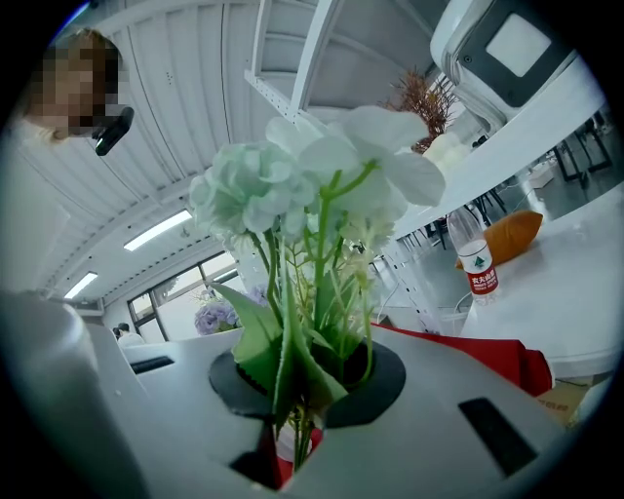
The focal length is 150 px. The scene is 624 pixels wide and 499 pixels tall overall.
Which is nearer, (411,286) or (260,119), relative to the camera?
(411,286)

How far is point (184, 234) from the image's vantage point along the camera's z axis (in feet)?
6.679

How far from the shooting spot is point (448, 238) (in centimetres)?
171.8

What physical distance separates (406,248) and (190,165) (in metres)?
2.359

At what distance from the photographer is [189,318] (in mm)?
2433

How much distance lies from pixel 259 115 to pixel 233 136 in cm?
42.2

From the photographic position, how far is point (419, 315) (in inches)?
10.91

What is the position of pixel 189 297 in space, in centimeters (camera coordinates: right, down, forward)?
(-274.9, 113.8, 262.6)

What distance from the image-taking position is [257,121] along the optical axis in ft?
4.745

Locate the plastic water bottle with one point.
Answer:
[474,255]

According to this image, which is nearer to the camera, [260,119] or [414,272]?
[414,272]

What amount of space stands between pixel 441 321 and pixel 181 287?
4.290 metres

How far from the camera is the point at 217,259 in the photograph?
3229 mm

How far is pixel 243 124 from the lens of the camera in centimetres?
138.3

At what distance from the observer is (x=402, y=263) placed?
278 mm

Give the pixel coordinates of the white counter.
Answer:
(556, 298)

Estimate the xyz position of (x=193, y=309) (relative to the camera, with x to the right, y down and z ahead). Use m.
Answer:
(-2.603, 1.368, 2.553)

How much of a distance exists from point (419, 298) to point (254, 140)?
237.4 cm
